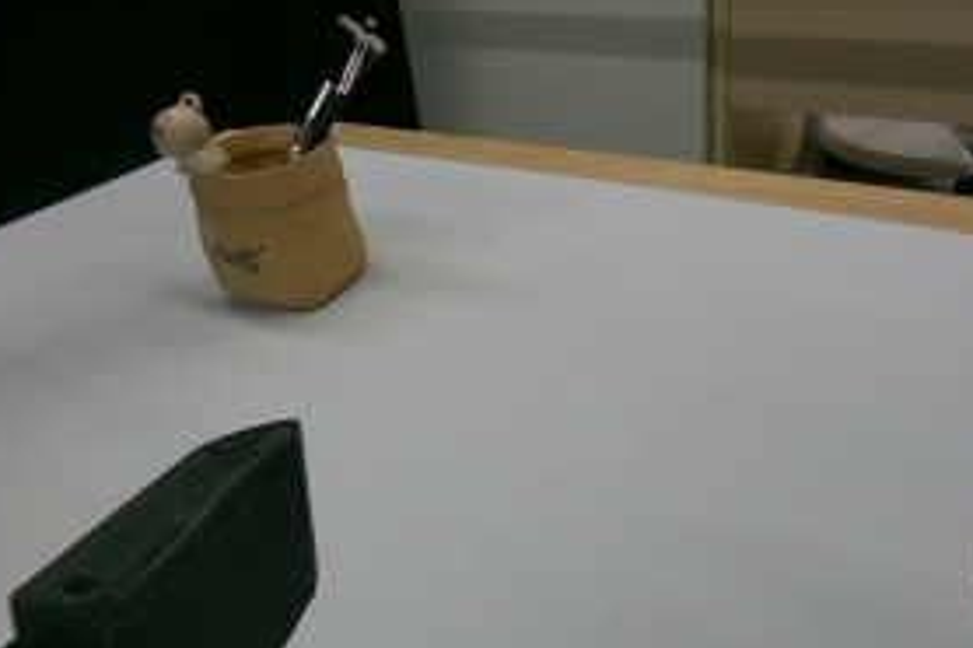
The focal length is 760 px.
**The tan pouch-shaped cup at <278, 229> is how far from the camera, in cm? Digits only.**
37.5

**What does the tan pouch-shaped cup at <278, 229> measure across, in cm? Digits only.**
7.9

